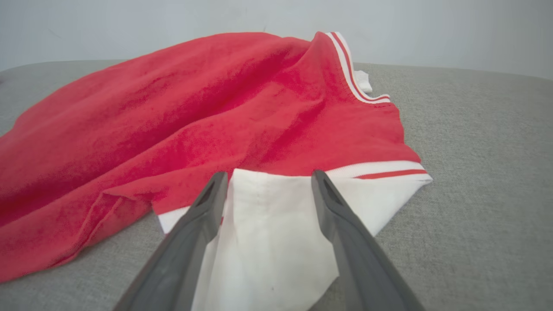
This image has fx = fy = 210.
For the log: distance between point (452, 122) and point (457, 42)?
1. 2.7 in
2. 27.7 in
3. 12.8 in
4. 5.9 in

3

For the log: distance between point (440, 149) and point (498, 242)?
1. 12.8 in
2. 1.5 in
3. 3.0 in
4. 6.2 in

3

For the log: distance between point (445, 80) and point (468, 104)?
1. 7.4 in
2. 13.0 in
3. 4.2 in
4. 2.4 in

4

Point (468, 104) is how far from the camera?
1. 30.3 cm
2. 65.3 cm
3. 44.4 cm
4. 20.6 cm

4

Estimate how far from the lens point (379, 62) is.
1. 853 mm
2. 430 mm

2

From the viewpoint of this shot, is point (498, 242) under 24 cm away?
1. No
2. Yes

2

